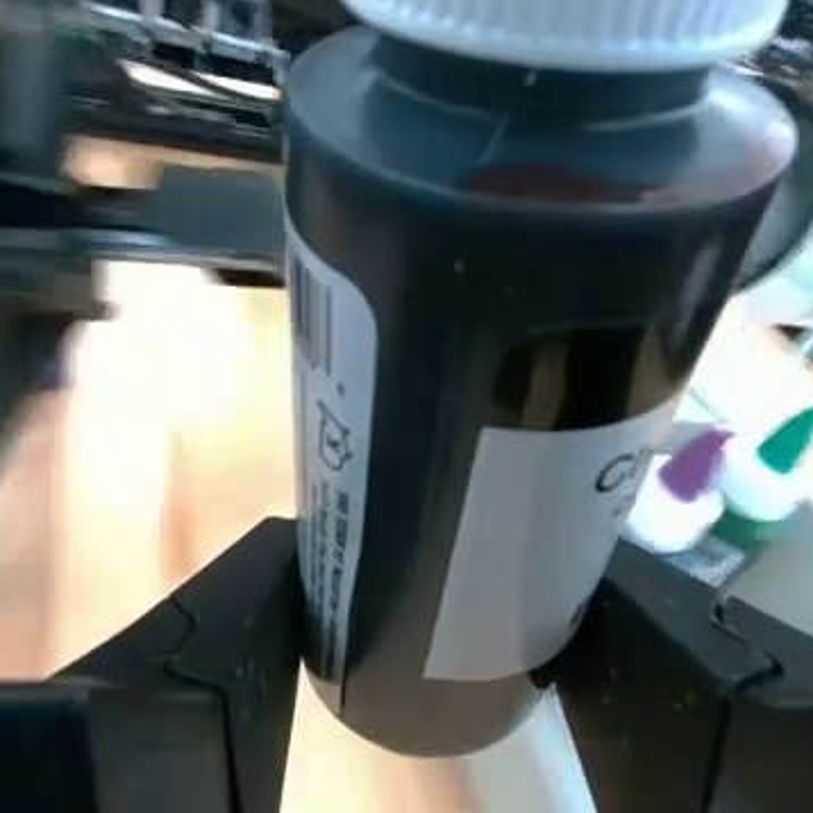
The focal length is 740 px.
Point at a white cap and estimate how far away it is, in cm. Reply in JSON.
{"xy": [596, 32], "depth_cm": 4.5}
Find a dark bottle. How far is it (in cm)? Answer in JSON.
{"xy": [534, 162], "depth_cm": 4.7}
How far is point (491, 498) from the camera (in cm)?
6.1
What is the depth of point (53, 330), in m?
0.192
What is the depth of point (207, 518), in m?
0.291
